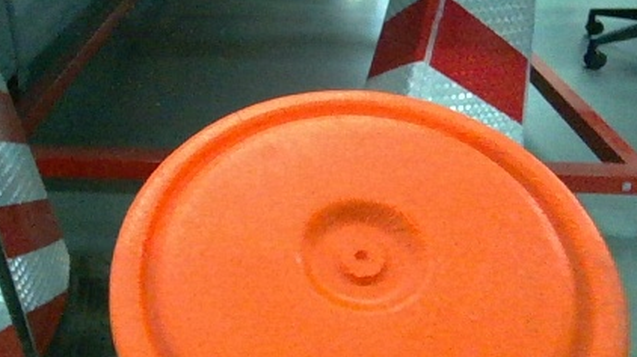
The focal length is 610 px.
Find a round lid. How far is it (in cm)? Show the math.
Location: (369, 309)
Opposite edges: (110, 309), (624, 309)
Size in the image = 624 - 110 = 514 px
Physical size ≈ 5.3 cm
Distance = focal length × physical size / size in the image = 610 × 5.3 / 514 = 6.3 cm
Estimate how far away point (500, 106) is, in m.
0.62
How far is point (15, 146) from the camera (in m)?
0.66
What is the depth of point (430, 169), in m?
0.07
